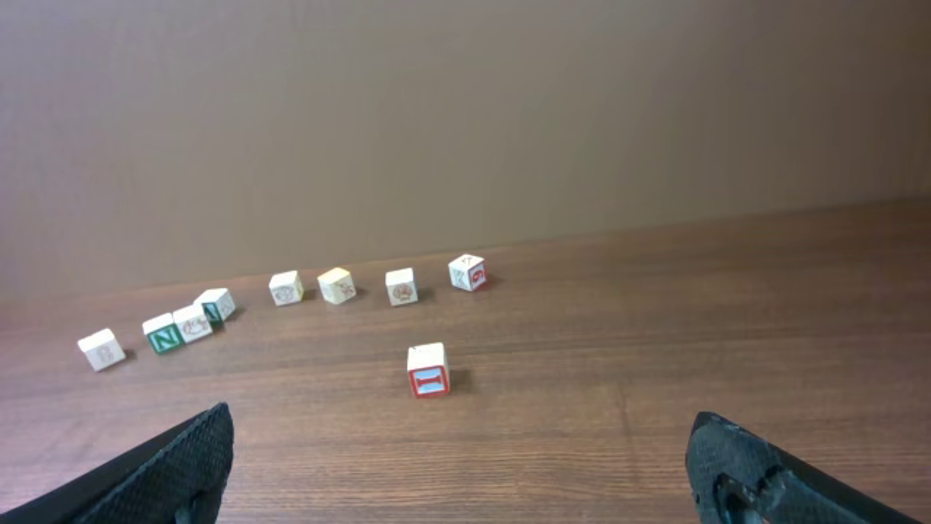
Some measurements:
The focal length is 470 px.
Which side of the green-faced cube at [163, 334] is the midpoint between the green-faced cube at [163, 334] and the red-faced cube at [428, 368], right or left?
Answer: right
If the camera rolled a full turn around its lens axis, which side of the image would the green-faced cube at [163, 334] be on, left or right?
Answer: left
